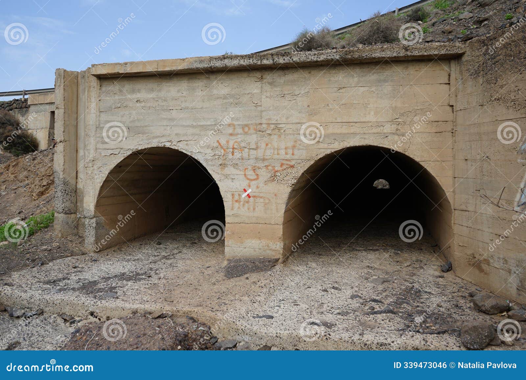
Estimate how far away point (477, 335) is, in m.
3.592
